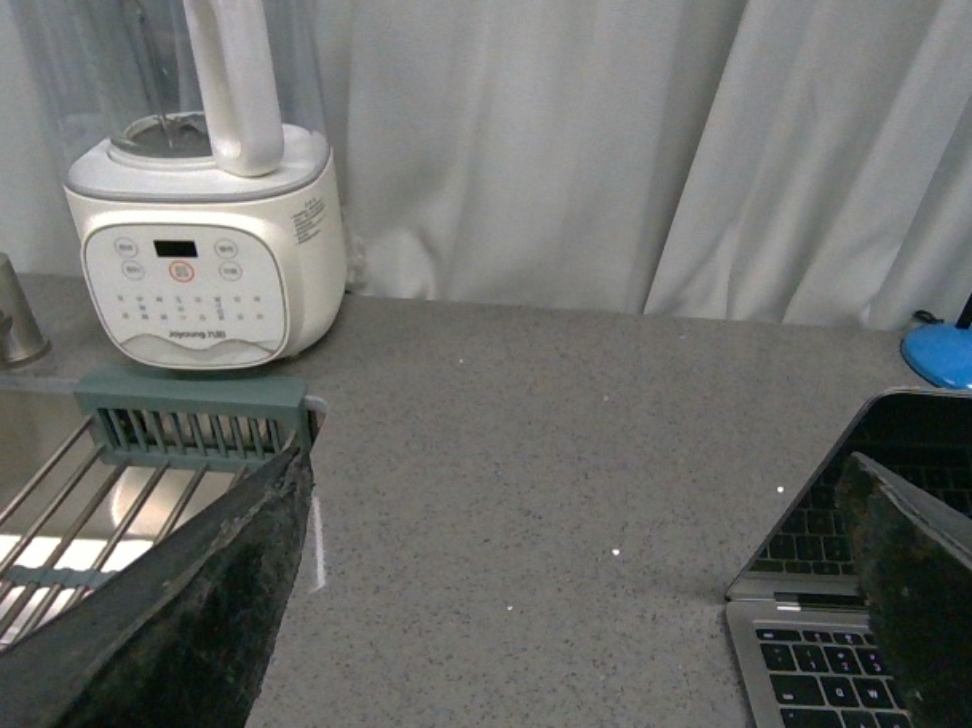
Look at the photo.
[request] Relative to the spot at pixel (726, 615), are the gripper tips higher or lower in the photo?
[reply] Higher.
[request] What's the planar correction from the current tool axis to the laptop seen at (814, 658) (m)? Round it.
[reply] 0.17 meters to the right, 0.27 meters down.
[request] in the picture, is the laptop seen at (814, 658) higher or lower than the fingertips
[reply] Lower.
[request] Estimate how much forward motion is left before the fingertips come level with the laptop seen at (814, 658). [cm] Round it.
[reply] 15 centimeters.
